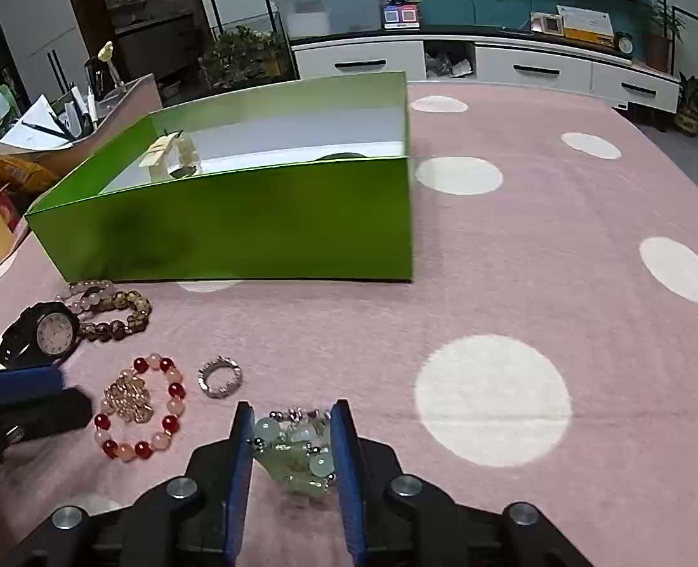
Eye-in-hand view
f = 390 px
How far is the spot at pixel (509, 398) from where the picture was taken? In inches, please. 6.2 in
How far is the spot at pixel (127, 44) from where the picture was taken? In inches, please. 90.6 in
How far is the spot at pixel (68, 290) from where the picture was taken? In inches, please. 10.2 in
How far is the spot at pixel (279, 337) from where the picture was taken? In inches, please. 7.8 in
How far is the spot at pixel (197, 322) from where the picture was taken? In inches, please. 8.4 in
